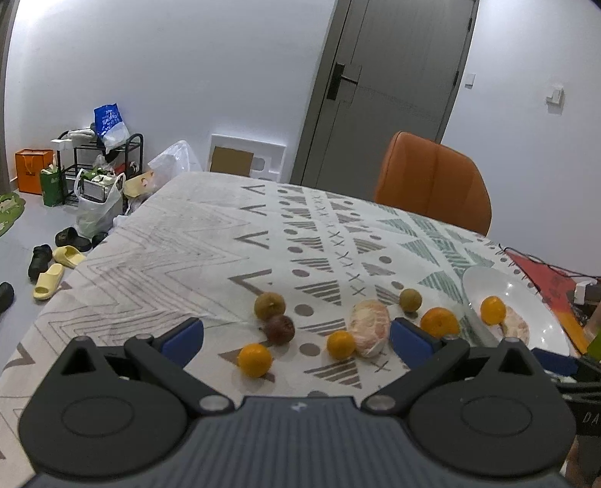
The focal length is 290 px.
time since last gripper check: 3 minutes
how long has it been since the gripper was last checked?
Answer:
it's been 3 minutes since the last gripper check.
How much distance lies between the dark fruit near 279,328 and pixel 129,250, point to point?
Answer:
~18.6 cm
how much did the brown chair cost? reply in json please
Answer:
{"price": null, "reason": "can't tell the chair's cost from a photo"}
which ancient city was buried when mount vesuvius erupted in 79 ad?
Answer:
pompeii was buried by that eruption, along with nearby herculaneum.
Can you tell how far pixel 129,250 is from the camera?
Answer:
~26.9 cm
depth of pixel 376,112 relative to pixel 171,193, how much more
Answer:
~116.3 cm
farther from camera: pixel 429,34 or the dark fruit near 279,328?
Answer:
pixel 429,34
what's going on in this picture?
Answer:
a robot gripper is facing a table with a patterned cloth, where some small round fruits and a white plate are laid out, with a chair, a grey door and some shoes and bags in the background.
